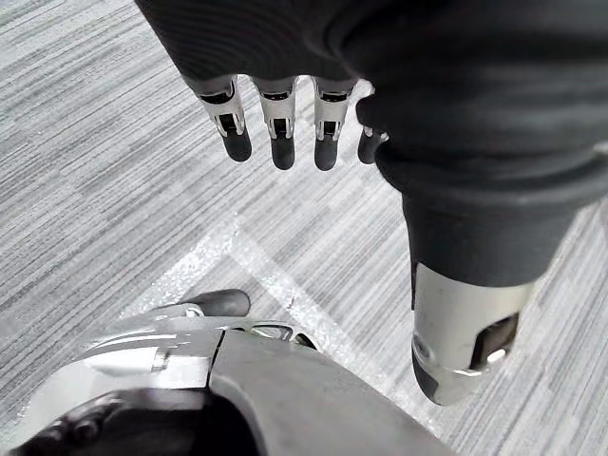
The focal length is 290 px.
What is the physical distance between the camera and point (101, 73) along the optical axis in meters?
0.543

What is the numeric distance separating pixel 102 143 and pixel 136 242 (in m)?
0.195

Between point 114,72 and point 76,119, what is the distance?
0.114 metres

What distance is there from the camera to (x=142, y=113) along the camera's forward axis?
1.797 ft

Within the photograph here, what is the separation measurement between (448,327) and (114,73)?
711 mm

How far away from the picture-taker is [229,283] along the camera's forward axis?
0.533 meters

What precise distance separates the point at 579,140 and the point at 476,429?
0.756 meters

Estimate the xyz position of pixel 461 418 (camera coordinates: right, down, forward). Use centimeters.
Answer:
(30.7, 37.7, 59.5)

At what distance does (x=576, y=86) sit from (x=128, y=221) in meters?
0.596

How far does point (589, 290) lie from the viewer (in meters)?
0.765

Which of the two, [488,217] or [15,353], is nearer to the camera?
[488,217]

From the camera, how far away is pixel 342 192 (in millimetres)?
629

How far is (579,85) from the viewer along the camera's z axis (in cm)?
4.0

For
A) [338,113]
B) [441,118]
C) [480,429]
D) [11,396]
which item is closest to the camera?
[441,118]

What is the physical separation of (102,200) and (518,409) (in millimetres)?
947

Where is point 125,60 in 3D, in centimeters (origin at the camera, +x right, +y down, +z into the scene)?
(-36.1, -34.0, 55.3)

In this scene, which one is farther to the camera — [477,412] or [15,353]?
[477,412]

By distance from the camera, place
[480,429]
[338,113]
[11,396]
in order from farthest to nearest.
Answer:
[480,429] > [11,396] > [338,113]

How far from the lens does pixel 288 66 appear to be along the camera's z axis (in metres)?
0.083

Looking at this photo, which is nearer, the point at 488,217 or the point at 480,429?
the point at 488,217

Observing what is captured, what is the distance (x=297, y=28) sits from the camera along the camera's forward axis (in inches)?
2.44

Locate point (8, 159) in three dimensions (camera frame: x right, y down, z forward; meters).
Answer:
(-0.519, -0.131, 0.480)

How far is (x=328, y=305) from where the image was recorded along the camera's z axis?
566 mm
